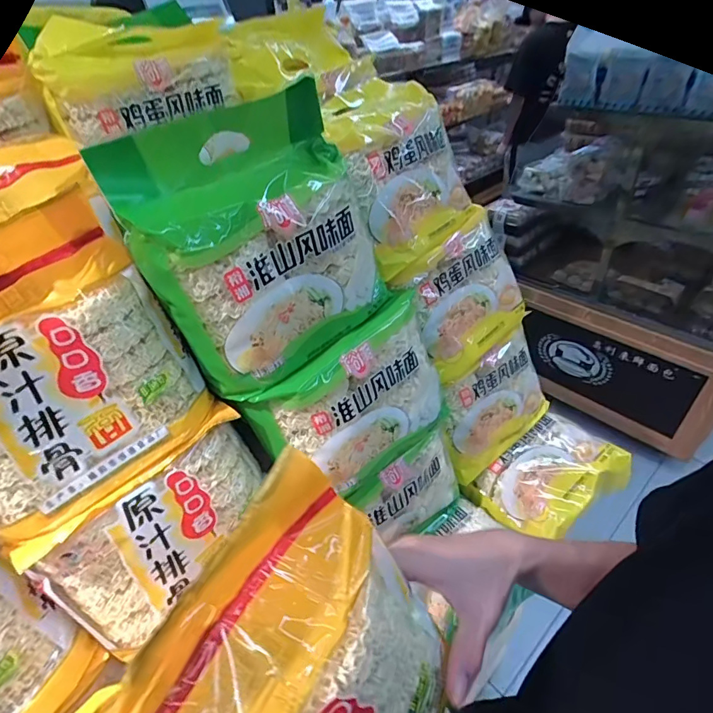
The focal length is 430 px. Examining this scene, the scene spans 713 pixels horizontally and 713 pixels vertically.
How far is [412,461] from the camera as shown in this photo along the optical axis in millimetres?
524

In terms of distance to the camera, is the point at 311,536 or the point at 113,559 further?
the point at 113,559

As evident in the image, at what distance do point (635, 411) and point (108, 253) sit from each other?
177.4 cm

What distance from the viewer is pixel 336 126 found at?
0.477 m

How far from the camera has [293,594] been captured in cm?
20.9

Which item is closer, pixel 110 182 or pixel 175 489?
pixel 110 182

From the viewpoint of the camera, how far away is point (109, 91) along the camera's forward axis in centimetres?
45.5

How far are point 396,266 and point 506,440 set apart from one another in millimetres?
317

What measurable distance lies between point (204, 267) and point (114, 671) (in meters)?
0.385

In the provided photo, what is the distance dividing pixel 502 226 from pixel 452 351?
124.4 centimetres

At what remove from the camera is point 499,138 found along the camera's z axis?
219.6cm

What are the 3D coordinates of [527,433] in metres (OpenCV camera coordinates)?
(0.264, 0.119, 0.669)

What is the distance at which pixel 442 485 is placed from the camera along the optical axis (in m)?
0.575

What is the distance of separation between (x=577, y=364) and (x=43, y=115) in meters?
1.727

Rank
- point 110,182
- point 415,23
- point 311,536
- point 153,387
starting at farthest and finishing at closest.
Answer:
point 415,23 > point 153,387 > point 110,182 > point 311,536

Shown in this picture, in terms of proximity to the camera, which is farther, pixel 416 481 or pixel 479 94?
pixel 479 94

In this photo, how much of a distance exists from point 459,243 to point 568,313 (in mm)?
1232

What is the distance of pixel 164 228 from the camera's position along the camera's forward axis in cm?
32.3

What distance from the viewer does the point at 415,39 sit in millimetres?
2206

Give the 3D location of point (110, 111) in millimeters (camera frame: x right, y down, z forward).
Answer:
(-262, -262, 462)

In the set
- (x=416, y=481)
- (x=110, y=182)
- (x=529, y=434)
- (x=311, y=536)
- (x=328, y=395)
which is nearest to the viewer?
(x=311, y=536)

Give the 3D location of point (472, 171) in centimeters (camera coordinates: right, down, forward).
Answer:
(65.3, -103.6, 242.7)

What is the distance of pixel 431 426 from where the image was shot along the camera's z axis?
0.519 m
